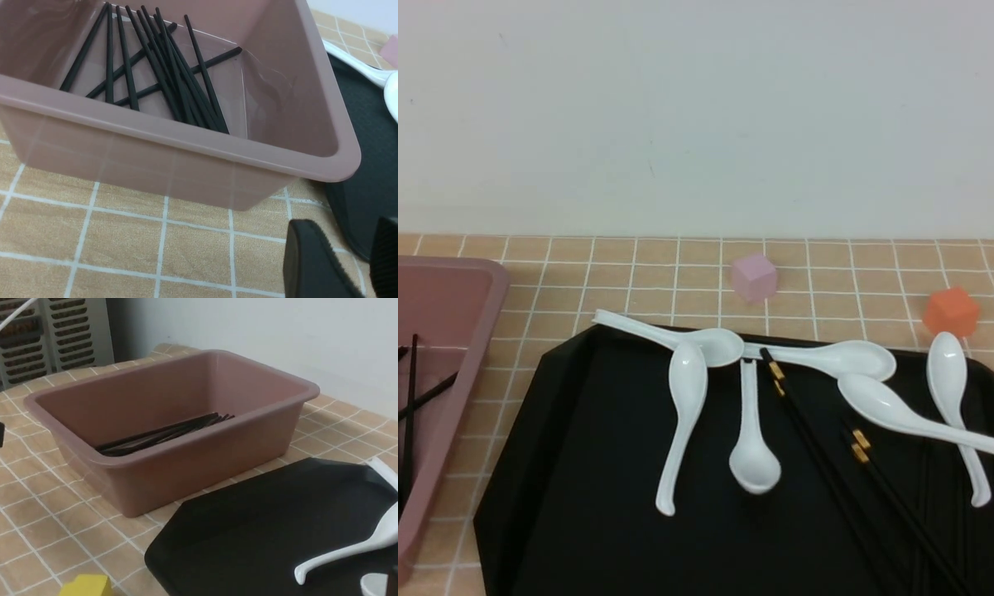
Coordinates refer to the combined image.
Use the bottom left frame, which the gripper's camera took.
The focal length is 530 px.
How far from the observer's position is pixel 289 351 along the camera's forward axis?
0.887 meters

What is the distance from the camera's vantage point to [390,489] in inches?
23.36

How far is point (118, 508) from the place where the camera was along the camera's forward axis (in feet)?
1.924

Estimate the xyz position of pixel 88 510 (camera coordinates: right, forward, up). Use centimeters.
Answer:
(-12.8, 60.7, -7.3)

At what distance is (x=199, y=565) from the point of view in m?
0.503

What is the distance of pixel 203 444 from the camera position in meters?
0.573

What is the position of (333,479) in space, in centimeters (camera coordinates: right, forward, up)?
(15.7, 61.1, -3.8)

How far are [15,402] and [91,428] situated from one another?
259 millimetres

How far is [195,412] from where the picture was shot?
814mm

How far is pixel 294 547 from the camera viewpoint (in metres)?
0.519

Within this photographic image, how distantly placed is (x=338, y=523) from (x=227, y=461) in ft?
0.487

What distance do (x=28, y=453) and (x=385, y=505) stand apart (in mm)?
472

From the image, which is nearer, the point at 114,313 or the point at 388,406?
the point at 388,406

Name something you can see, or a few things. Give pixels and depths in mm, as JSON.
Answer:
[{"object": "tray", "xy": [247, 551], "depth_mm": 518}]

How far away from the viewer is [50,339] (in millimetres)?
1125

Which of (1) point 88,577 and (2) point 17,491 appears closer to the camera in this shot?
(1) point 88,577

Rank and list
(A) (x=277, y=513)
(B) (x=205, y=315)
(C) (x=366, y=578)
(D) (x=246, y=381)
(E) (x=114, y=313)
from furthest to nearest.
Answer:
1. (E) (x=114, y=313)
2. (B) (x=205, y=315)
3. (D) (x=246, y=381)
4. (A) (x=277, y=513)
5. (C) (x=366, y=578)

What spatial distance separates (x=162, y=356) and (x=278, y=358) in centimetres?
26.9
